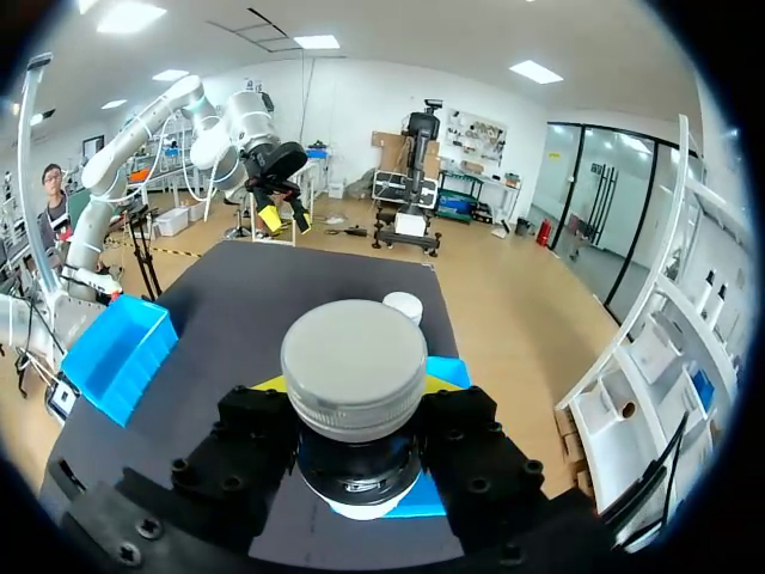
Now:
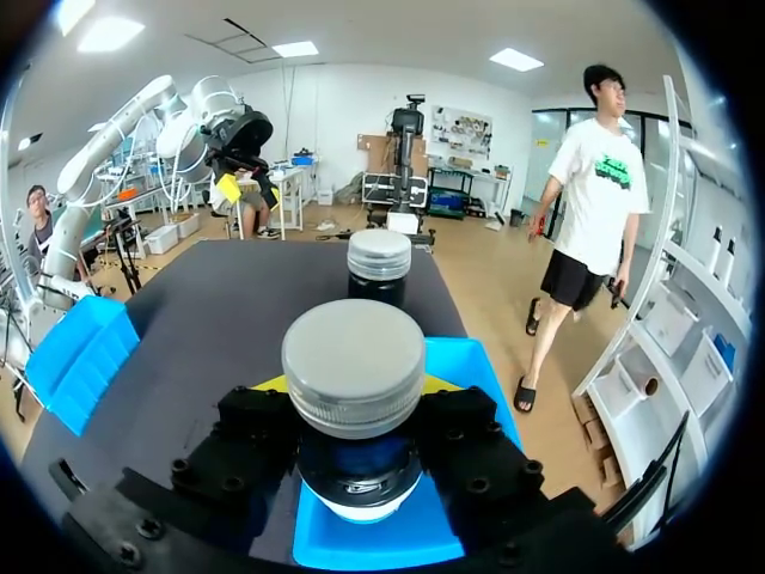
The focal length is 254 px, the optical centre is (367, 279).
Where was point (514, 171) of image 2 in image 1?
[524, 180]
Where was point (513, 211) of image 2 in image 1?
[519, 219]
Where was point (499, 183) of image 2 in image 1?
[508, 191]
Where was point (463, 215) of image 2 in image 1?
[469, 220]
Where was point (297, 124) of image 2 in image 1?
[313, 117]
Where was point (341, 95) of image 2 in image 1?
[359, 90]
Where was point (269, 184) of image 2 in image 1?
[301, 209]
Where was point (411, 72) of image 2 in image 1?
[431, 73]
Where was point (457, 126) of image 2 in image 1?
[471, 130]
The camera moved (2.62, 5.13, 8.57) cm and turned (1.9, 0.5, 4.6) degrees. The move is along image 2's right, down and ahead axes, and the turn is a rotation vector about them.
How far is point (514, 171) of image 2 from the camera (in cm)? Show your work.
Same point in image 1: (524, 180)
Lens distortion: too large to triangulate
Depth by eye: about 374.5 cm
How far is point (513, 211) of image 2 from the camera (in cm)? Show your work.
Same point in image 1: (519, 219)
Lens distortion: too large to triangulate
Depth by eye: about 364.9 cm
